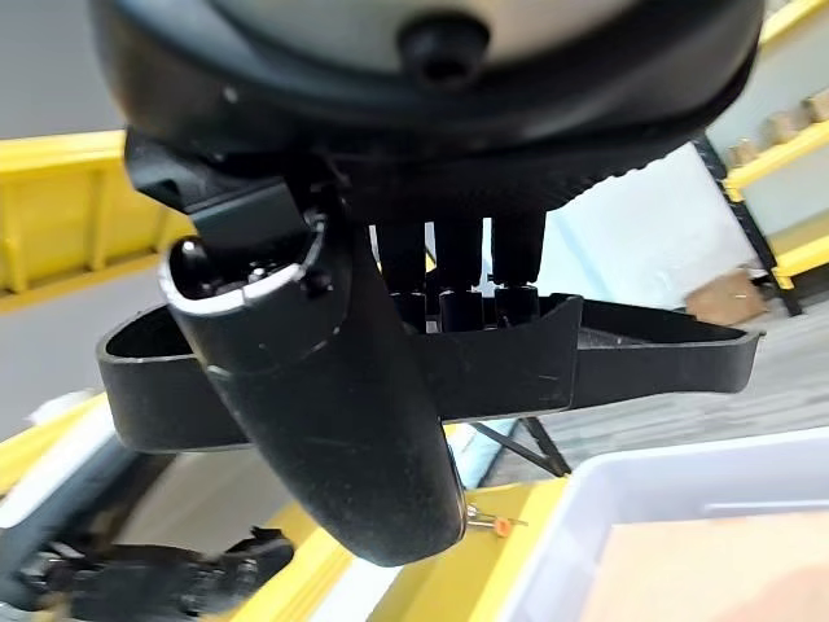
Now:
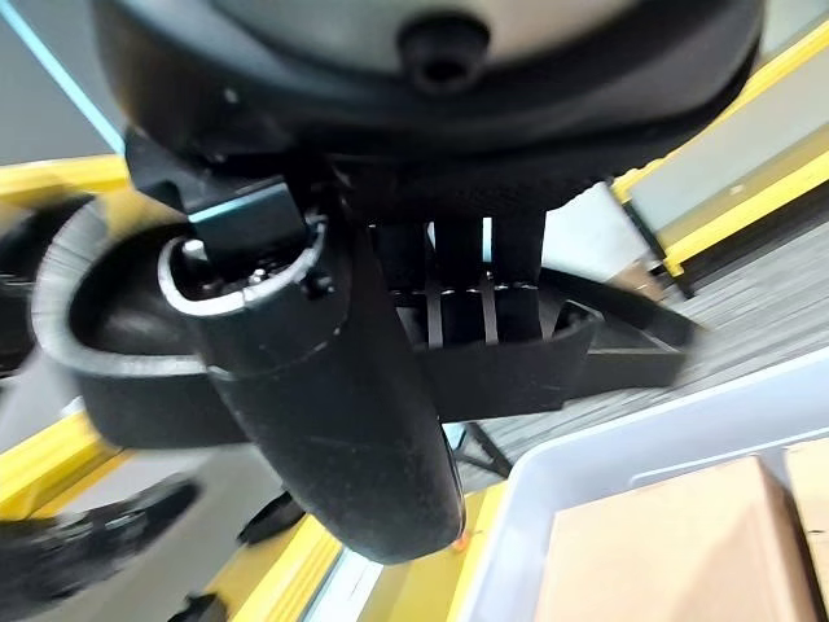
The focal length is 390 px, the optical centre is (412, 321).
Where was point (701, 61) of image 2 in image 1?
on the gripper
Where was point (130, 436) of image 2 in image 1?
moved
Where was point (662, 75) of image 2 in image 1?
on the gripper
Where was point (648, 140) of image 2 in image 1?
on the gripper
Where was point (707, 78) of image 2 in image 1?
on the gripper
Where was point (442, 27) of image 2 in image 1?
on the gripper
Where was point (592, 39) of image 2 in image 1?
on the gripper
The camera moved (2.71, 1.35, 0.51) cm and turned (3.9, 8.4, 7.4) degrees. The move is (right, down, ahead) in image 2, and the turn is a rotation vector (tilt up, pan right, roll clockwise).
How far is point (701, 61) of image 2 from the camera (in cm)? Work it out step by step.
In image 1: it moves with the camera, so can't triangulate
Estimated depth ~ 4.7 cm
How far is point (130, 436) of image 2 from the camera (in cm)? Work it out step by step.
In image 1: it moved, so can't triangulate
Estimated depth ~ 8.8 cm
